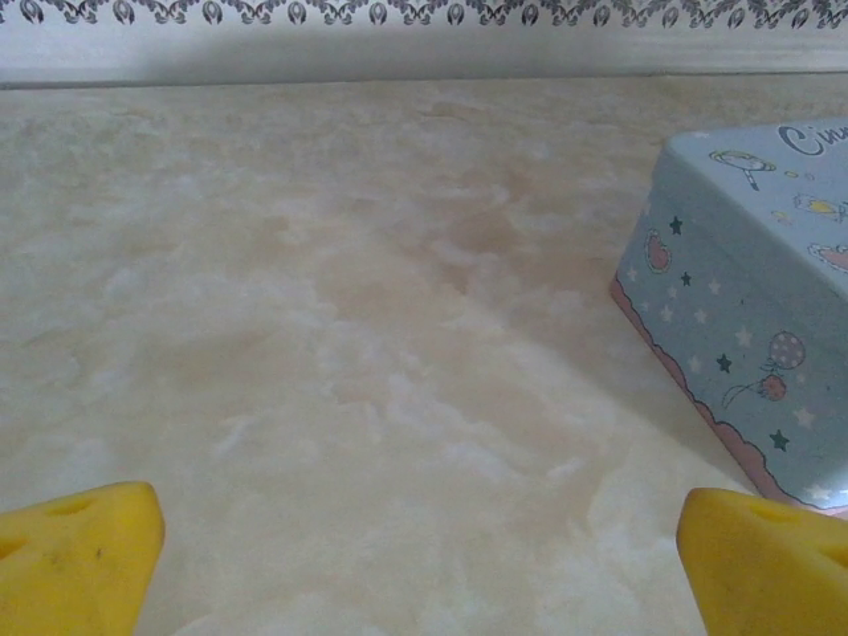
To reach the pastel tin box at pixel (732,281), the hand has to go right.
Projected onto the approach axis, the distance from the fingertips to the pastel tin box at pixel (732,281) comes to 9.6 centimeters.
